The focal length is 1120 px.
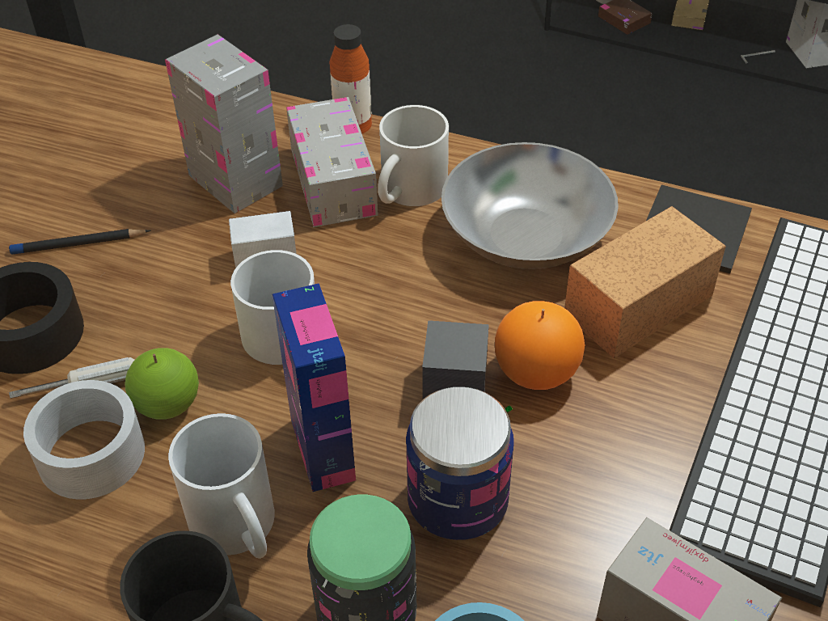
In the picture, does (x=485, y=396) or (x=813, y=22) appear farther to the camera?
(x=813, y=22)

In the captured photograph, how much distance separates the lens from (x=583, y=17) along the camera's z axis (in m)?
2.548

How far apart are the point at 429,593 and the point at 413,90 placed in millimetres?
1628

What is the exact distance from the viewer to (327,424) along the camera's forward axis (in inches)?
36.22

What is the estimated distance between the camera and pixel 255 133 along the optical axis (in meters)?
1.182

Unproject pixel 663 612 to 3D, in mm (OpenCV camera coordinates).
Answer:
(184, 223, 831)

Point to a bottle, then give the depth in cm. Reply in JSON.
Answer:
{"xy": [352, 73], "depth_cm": 125.3}

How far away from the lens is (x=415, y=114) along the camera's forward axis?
4.032ft

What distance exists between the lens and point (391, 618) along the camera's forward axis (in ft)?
2.761

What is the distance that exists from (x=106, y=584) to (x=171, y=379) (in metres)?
0.184

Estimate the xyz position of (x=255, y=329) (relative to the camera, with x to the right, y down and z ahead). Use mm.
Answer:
(-148, 18, 1050)

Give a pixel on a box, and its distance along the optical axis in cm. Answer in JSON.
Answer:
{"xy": [643, 280], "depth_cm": 105.3}

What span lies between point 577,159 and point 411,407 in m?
0.349

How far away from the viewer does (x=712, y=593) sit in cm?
83.2

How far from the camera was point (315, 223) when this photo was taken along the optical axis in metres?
1.208

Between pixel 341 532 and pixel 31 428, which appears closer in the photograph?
pixel 341 532

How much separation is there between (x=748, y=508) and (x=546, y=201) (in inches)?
16.59

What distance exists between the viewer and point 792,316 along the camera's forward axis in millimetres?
1098

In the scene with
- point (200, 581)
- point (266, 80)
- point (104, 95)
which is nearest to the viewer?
point (200, 581)
